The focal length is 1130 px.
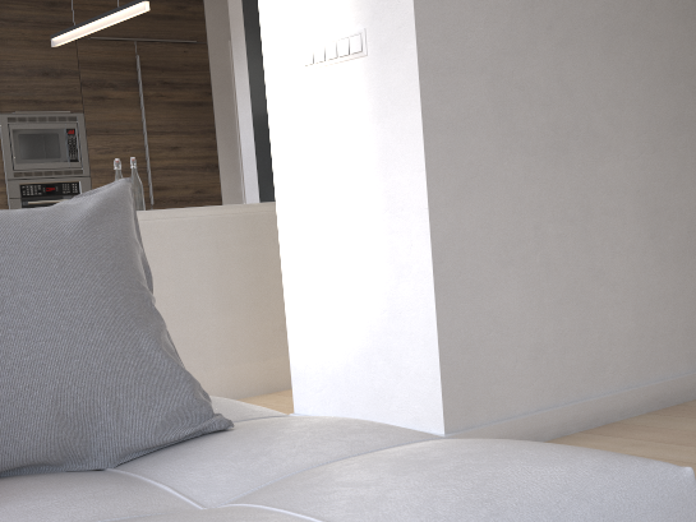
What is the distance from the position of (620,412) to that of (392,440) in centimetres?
230

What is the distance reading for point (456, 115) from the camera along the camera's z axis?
11.0 ft

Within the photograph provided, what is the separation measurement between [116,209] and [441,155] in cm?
162

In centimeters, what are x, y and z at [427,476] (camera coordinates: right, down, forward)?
(10, 26, 137)

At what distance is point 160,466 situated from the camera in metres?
1.61

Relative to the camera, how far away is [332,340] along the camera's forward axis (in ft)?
12.1

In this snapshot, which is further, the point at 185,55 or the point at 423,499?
the point at 185,55

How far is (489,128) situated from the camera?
3.45 meters

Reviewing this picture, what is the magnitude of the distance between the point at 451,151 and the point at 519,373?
727mm

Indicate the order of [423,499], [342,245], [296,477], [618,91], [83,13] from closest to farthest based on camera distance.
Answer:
[423,499] < [296,477] < [342,245] < [618,91] < [83,13]

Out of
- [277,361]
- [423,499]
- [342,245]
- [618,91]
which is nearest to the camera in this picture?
[423,499]

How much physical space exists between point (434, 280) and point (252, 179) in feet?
13.0

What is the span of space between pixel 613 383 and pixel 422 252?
0.95 meters

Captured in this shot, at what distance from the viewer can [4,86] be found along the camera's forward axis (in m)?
7.49

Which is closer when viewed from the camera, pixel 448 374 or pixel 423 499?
pixel 423 499

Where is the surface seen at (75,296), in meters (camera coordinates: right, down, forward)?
(-0.40, 0.05, 1.65)

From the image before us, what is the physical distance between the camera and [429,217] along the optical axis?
3284 mm

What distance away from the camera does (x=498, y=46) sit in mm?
3474

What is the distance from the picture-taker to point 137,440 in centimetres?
167

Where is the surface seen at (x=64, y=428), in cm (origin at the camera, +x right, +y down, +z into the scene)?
(-40, 24, 160)

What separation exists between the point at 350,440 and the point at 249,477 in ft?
0.65

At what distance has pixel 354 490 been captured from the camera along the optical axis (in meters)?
1.35
